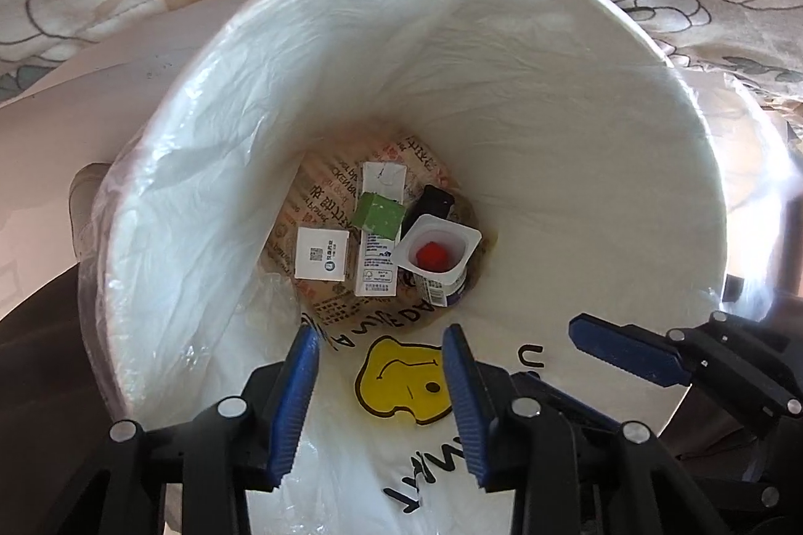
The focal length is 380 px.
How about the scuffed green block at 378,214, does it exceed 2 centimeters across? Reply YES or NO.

YES

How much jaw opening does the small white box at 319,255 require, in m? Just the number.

0.041

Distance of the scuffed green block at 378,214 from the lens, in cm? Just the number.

30.6

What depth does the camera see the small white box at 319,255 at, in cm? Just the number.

30.5

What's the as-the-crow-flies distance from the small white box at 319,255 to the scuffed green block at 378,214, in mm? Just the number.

58

